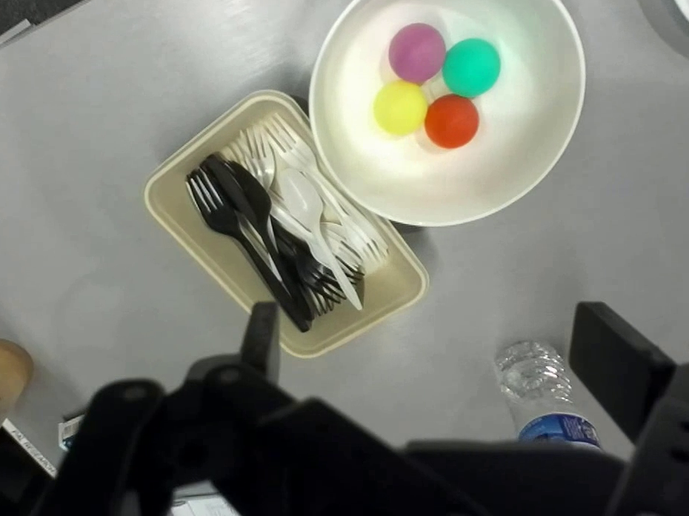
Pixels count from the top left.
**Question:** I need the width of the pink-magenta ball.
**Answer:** Looks like 39 mm.

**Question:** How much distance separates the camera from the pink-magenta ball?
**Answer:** The pink-magenta ball sits about 370 mm away.

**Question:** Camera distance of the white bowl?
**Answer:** Depth: 384 mm.

